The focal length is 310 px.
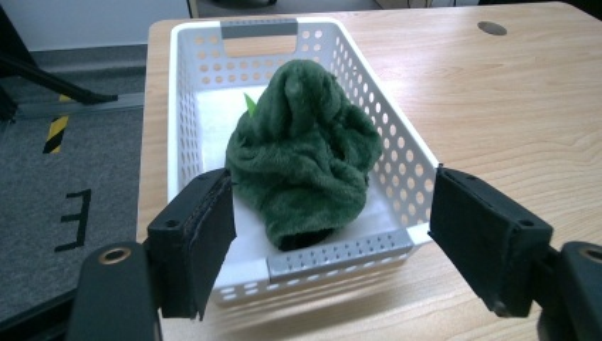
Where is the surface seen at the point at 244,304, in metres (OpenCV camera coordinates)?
(-0.040, 0.094, 0.216)

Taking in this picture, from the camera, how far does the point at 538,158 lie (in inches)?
12.94

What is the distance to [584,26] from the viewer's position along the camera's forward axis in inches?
22.05

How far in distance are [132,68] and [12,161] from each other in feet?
1.920

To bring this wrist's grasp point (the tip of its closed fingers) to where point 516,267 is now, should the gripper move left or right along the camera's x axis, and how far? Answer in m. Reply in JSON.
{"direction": "right", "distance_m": 0.039}

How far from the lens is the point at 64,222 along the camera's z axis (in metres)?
0.885

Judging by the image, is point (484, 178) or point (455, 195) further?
point (484, 178)

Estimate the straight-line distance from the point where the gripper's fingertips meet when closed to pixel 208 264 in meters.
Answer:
0.051

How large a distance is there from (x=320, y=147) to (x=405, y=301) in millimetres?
129

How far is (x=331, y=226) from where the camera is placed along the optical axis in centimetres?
21.0

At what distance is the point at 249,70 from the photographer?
344 mm

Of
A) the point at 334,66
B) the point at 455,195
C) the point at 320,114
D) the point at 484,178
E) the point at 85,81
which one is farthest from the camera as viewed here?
the point at 85,81

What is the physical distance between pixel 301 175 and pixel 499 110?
0.994ft

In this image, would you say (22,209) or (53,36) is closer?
(22,209)

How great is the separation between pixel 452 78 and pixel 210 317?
1.321ft

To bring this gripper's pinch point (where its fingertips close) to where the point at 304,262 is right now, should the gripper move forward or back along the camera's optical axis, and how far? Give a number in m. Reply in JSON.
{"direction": "forward", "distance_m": 0.045}

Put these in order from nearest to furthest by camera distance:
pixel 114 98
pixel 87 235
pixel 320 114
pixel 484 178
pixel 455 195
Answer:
pixel 455 195 < pixel 320 114 < pixel 484 178 < pixel 87 235 < pixel 114 98

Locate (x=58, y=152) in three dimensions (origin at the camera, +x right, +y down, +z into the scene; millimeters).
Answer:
(-824, -61, 1038)

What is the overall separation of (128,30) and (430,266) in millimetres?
1495

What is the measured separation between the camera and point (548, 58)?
0.471 metres

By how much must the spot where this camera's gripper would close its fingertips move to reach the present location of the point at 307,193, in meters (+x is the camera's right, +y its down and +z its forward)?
(-0.005, 0.009, 0.105)

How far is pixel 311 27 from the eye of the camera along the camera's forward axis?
1.079 feet

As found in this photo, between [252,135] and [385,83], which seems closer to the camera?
[252,135]

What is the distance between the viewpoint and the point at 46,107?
1.154m

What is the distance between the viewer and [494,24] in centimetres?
53.5

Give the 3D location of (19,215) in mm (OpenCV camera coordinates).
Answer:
(-820, 129, 889)
